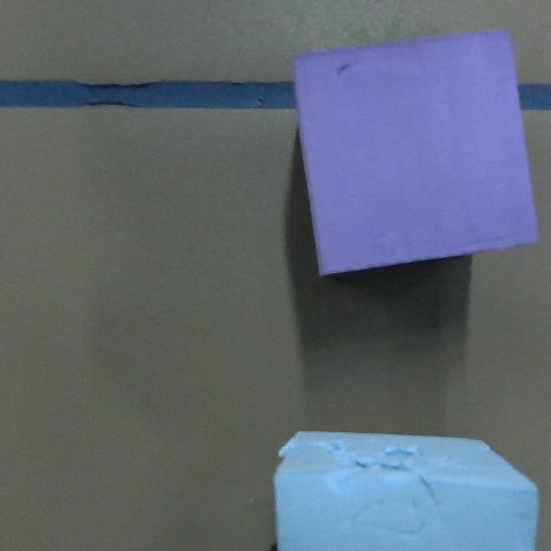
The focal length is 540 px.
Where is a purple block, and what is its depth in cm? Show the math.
Location: (416, 162)
Opposite edges: (305, 165), (523, 135)
Span in the image = √((523 - 305)² + (165 - 135)²) = 220 px
True span ≈ 6.0 cm
Depth = focal length · true span / span in the image = 540 · 6.0 / 220 = 14.7 cm
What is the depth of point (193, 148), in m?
0.201
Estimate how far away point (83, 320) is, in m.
0.198
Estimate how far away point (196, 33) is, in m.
0.201
